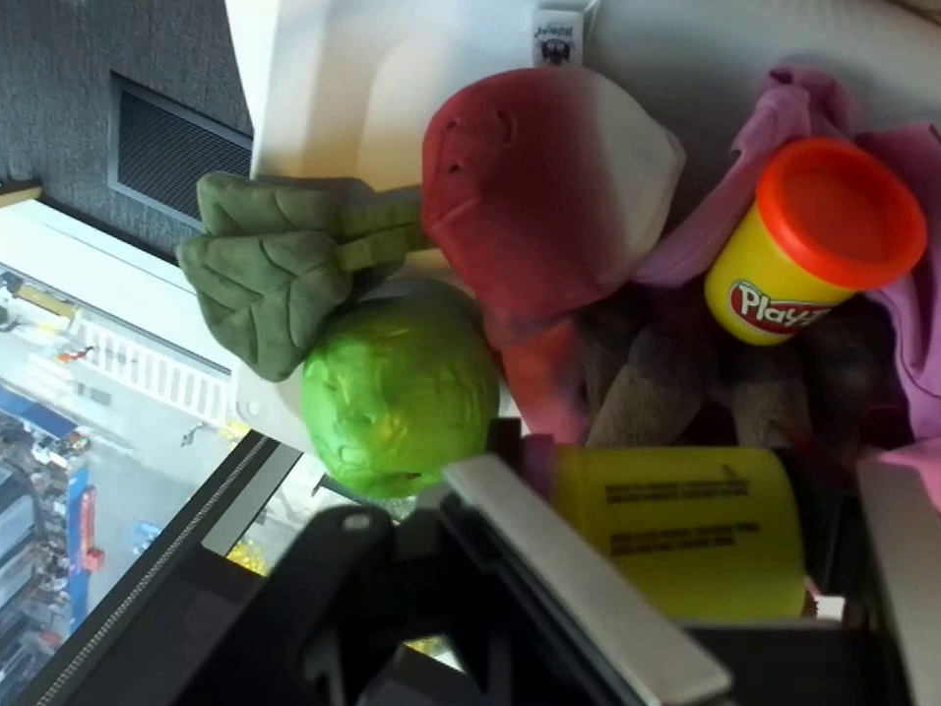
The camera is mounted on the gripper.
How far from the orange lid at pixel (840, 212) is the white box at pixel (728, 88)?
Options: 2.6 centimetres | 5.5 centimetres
5.5 centimetres

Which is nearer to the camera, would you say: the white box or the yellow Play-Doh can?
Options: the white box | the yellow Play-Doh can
the yellow Play-Doh can

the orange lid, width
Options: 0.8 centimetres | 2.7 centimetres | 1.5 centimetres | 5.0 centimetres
5.0 centimetres

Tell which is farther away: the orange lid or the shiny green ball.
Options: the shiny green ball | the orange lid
the shiny green ball

